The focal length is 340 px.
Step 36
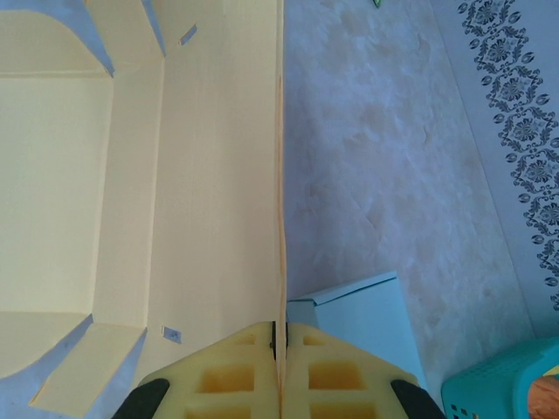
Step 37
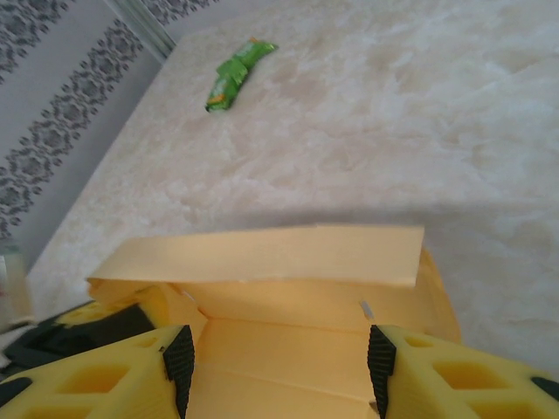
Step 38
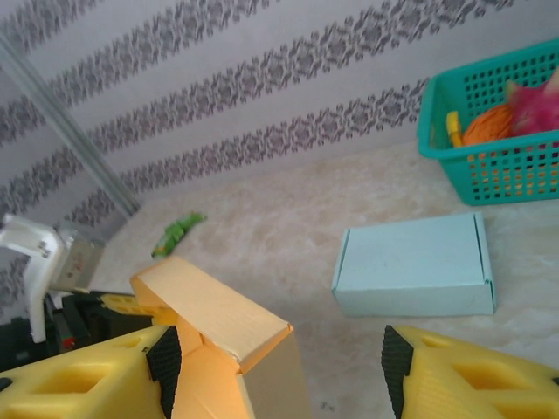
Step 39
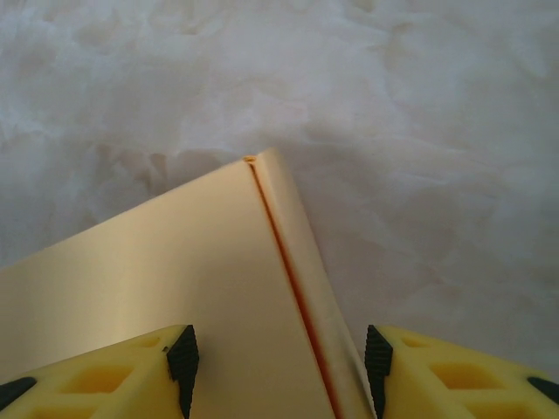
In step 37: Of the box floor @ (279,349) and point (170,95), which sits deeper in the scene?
point (170,95)
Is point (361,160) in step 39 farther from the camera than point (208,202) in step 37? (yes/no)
no
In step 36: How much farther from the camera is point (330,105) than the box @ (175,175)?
9.0 inches
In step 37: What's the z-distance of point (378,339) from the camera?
3.3 inches
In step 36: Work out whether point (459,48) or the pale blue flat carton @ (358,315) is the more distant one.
point (459,48)
